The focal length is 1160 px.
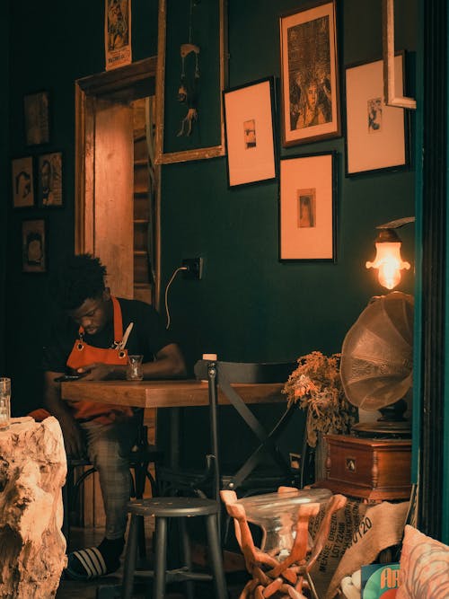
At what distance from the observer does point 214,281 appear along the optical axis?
5.99 meters

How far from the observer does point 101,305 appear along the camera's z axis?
19.2ft

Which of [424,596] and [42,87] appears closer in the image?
[424,596]

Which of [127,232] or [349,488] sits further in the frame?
[127,232]

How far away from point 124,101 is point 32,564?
154 inches

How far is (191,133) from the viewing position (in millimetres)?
6156

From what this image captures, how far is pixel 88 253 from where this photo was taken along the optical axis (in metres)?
6.61

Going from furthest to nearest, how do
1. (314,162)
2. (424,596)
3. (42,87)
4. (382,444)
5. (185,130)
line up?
1. (42,87)
2. (185,130)
3. (314,162)
4. (382,444)
5. (424,596)

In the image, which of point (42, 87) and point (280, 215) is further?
point (42, 87)

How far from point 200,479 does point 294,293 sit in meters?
1.01

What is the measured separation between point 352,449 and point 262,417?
1.38 m

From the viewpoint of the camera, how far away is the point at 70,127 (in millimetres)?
7355

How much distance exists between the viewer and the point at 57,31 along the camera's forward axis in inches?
295

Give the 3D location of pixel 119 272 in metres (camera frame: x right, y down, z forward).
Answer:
(-0.65, -0.17, 7.20)

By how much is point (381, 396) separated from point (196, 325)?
1937 millimetres

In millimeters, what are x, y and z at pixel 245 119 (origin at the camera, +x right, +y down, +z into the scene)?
(104, -887, 5715)

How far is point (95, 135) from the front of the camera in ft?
23.6

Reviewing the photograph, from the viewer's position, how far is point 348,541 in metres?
4.21

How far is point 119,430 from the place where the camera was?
5.68m

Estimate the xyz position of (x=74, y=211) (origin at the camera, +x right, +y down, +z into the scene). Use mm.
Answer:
(-939, -553, 7270)

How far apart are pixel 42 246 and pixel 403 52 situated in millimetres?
3568

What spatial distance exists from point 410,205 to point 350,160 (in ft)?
1.40

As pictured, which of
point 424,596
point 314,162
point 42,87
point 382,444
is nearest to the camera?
point 424,596
